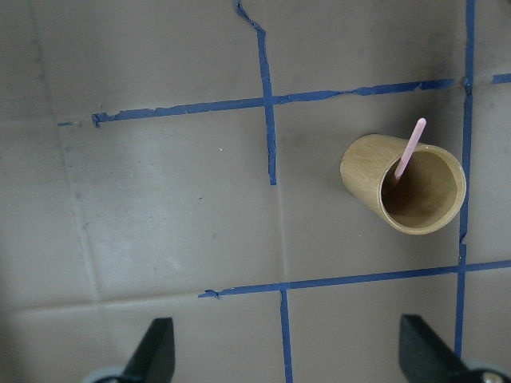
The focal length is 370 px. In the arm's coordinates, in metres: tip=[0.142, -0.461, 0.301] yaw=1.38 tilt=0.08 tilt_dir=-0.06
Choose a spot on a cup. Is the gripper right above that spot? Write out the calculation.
Cup: at (425, 201)
Where the gripper would land: (265, 197)
Error right in the picture ≈ 0.164 m
Error up in the picture ≈ 0.007 m
Picture right, in the arm's axes = (cos(yaw), sin(yaw)) = (cos(1.38), sin(1.38)) = (0.190, 0.982)
Picture up, in the arm's axes = (-sin(yaw), cos(yaw)) = (-0.982, 0.190)
Move = error right · picture right + error up · picture up = 0.164 · (0.190, 0.982) + 0.007 · (-0.982, 0.190) = (0.024, 0.162) m
New position = tip + move = (0.142, -0.461) + (0.024, 0.162) = (0.166, -0.299) m
Distance to move = √(0.024² + 0.162²) = 0.164 m
Lined up (within 0.02 m)? 0.164 ≥ 0.02, so no
